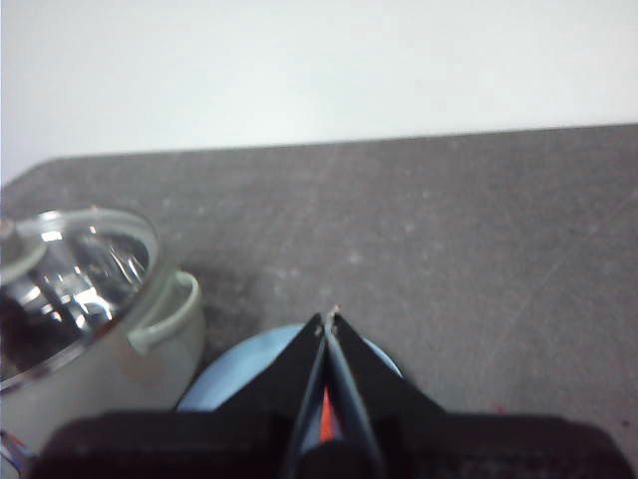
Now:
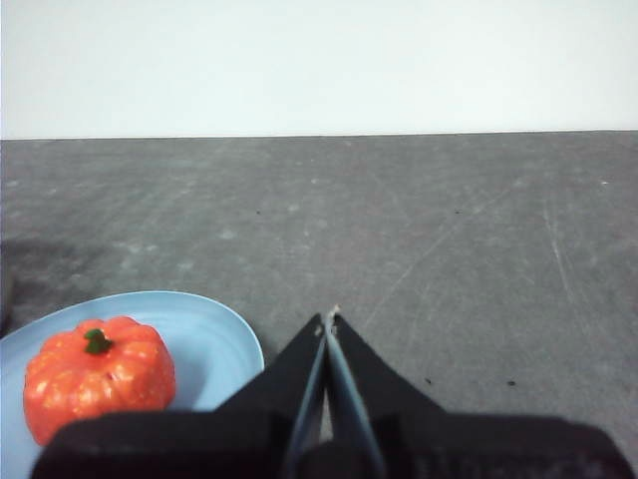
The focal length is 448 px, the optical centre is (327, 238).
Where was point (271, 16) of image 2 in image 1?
[378, 28]
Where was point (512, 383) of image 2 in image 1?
[627, 423]
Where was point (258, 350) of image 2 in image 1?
hidden
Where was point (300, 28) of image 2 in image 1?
[407, 36]
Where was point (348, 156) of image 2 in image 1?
[456, 161]
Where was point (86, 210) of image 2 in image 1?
[233, 231]
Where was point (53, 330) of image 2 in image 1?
[242, 358]
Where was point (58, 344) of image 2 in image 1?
hidden
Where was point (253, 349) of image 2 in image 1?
hidden
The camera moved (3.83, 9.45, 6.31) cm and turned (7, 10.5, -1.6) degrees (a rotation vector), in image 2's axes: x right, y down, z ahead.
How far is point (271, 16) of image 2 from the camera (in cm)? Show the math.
Match in image 1: (378, 28)
Lens distortion: small
Without the rotation = (378, 28) rotated by (-7, -10.5, 1.6) degrees = (300, 93)
Shift in y = 93 - 16 = 77 px
Pixels from centre = 93 - 238 = -145 px
Depth = (focal length * move down - pixels from centre * move ahead) / shift = (448 * 9.45 - (-145) * 6.31) / 77 = (4233.6 - (-914.95)) / 77 = 5148.55 / 77 = 66.9 cm
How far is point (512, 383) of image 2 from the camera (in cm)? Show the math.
Match in image 1: (627, 423)
Lens distortion: small
Without the rotation = (627, 423) rotated by (-7, -10.5, 1.6) degrees = (528, 476)
Shift in y = 476 - 383 = 93 px
Pixels from centre = 476 - 238 = 238 px
Depth = (focal length * move down - pixels from centre * move ahead) / shift = (448 * 9.45 - 238 * 6.31) / 93 = (4233.6 - 1501.78) / 93 = 2731.82 / 93 = 29.4 cm
